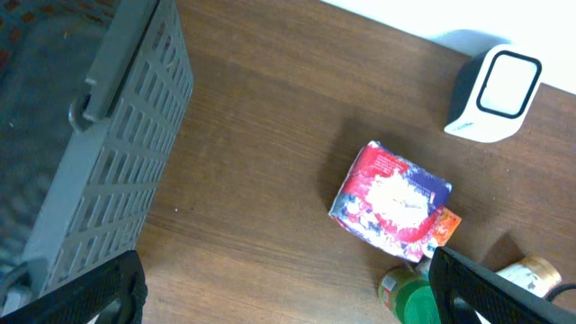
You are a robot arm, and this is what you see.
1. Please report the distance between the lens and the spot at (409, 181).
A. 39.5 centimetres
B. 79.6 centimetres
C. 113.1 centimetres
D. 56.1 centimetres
A
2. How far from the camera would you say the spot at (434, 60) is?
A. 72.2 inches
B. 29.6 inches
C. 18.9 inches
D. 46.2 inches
C
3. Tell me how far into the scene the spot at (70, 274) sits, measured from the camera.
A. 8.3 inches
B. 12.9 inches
A
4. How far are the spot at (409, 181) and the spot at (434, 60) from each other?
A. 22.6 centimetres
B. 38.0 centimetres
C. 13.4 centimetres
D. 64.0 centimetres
A
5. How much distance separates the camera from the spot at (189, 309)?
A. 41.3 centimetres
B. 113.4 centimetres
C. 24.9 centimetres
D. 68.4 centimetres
A
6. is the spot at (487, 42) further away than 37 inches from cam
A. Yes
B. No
B
